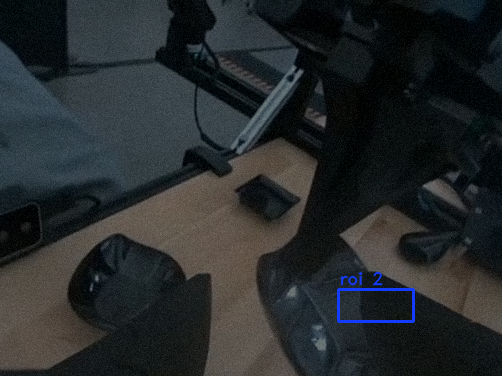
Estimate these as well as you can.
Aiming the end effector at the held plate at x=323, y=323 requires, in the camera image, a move down.
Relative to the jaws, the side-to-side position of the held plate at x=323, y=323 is 0.020 metres to the right.
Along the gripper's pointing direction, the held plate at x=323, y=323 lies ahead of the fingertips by 0.050 metres.
